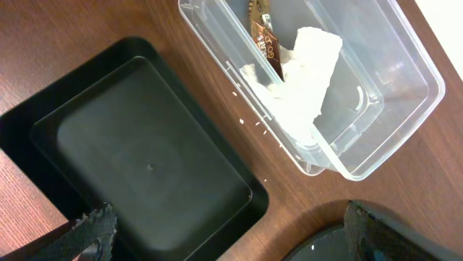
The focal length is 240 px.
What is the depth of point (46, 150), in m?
0.281
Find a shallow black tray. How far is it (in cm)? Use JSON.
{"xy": [111, 138], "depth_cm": 29.8}
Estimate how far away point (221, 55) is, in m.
0.331
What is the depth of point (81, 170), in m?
0.288
